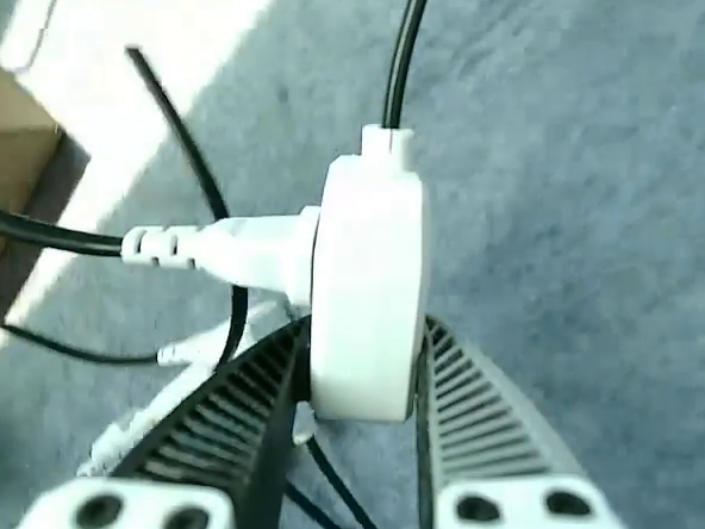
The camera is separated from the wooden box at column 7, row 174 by 0.228 meters.
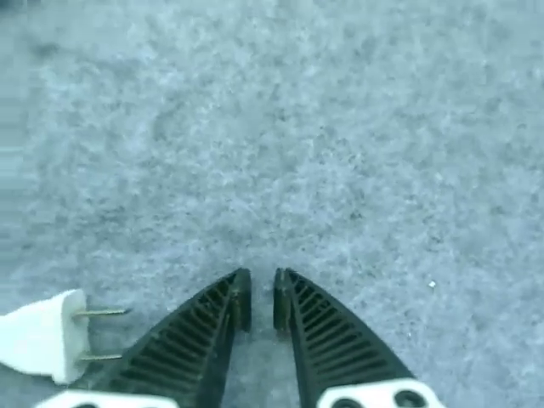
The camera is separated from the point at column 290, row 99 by 0.120 meters.
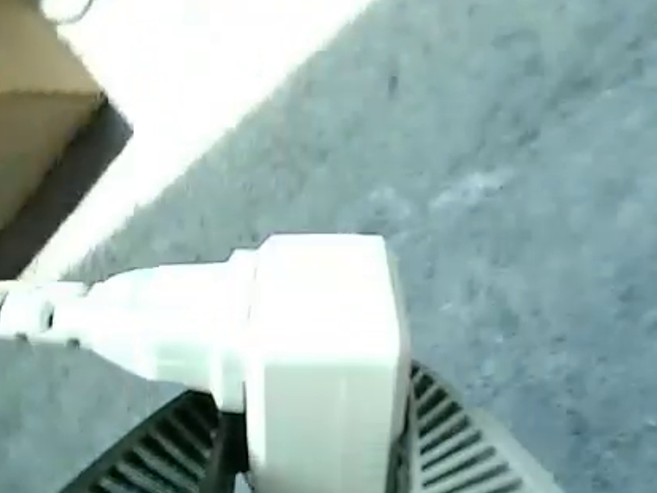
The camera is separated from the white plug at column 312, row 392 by 0.103 meters.
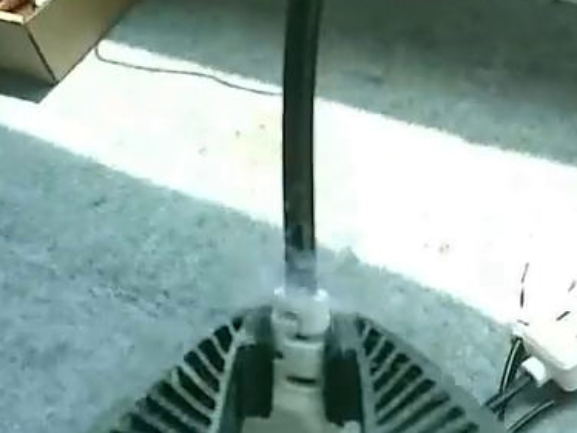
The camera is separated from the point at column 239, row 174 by 0.377 meters.
